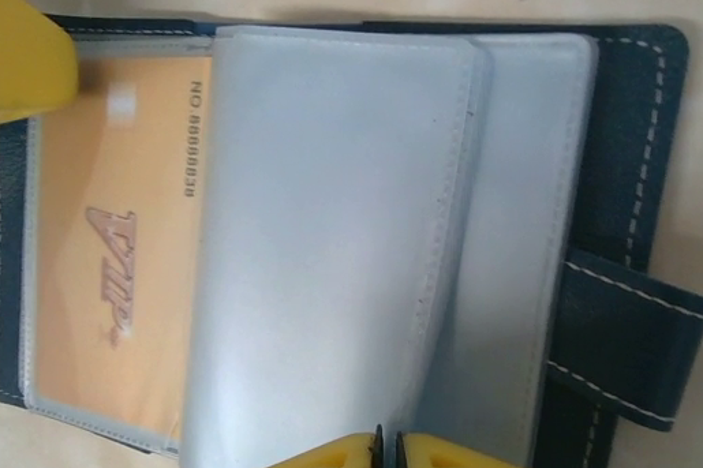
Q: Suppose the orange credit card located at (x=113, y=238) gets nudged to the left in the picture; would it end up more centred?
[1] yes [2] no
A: [2] no
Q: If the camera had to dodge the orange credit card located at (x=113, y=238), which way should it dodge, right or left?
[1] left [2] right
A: [2] right
